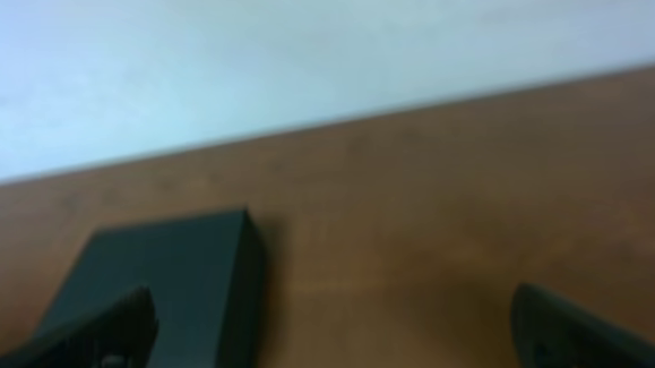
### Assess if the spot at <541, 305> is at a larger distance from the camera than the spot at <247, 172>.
no

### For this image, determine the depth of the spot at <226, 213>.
16.6 inches

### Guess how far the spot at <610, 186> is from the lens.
17.4 inches

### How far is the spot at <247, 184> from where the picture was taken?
23.0 inches

